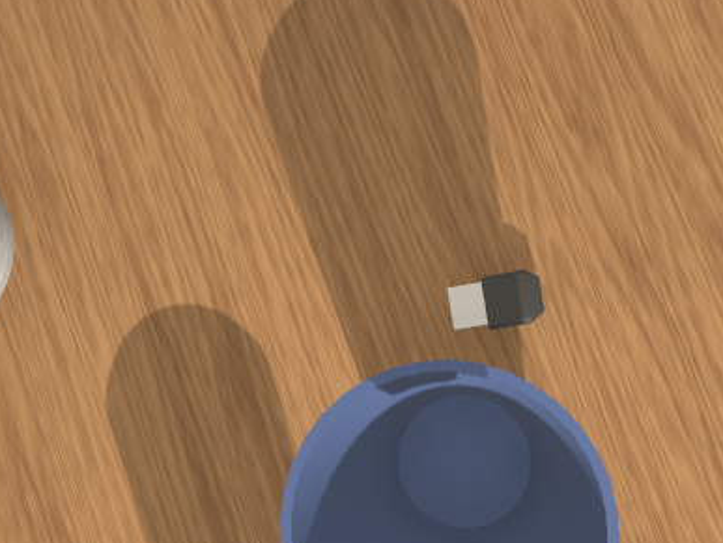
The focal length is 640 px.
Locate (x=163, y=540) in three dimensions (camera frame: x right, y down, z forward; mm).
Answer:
(-90, 123, 291)

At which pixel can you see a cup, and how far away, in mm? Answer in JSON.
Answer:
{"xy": [447, 517], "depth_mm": 262}

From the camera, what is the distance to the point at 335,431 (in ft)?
0.60

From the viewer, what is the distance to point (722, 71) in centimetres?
26.6

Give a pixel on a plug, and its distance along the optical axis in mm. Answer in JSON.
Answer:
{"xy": [497, 301], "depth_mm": 257}

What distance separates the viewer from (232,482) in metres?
0.29

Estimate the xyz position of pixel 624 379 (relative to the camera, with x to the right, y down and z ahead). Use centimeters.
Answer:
(11.2, 4.6, 25.8)

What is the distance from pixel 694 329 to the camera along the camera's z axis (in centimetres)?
25.5

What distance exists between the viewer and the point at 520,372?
267 millimetres

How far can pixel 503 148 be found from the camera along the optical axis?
0.28 metres

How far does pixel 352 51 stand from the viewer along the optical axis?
0.30 metres

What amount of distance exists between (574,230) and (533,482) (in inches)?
4.28

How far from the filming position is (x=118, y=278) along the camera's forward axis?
31.1 centimetres

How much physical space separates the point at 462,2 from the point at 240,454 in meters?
0.23

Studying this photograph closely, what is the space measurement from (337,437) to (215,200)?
0.511ft
